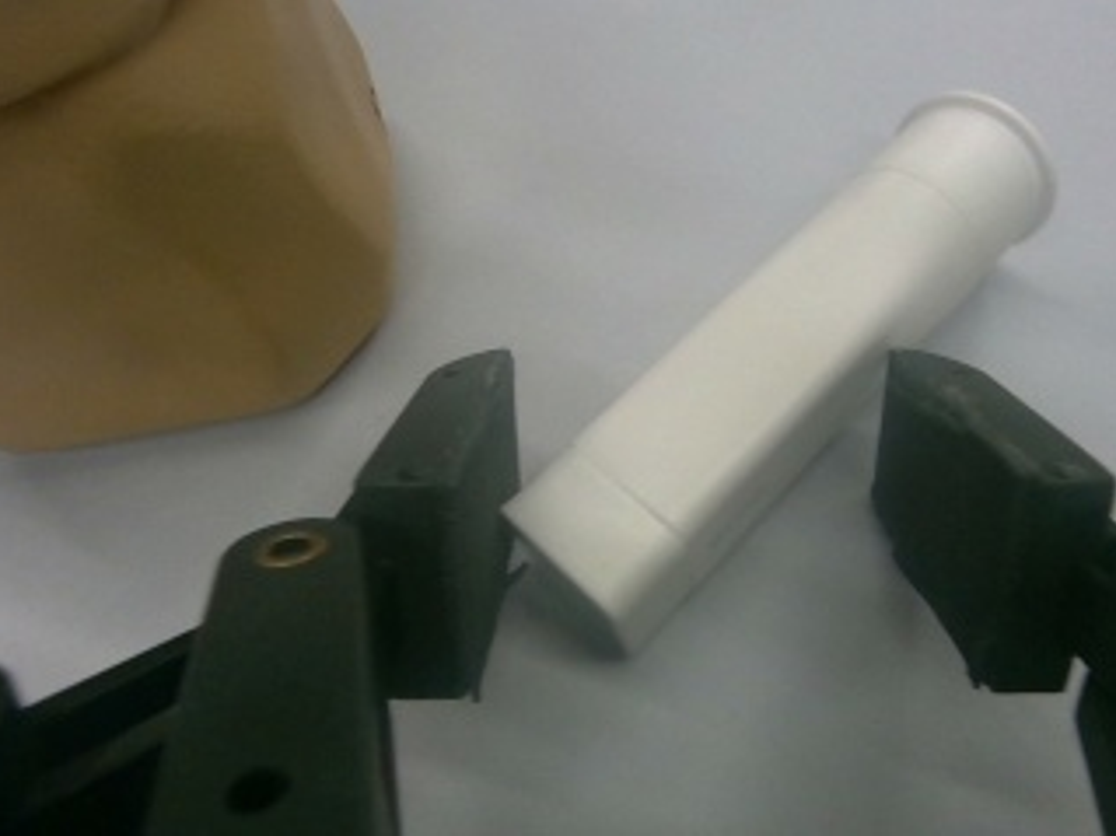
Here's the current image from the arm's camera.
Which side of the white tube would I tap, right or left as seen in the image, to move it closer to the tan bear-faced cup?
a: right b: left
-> a
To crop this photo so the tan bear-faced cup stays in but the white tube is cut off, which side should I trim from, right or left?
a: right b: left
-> a
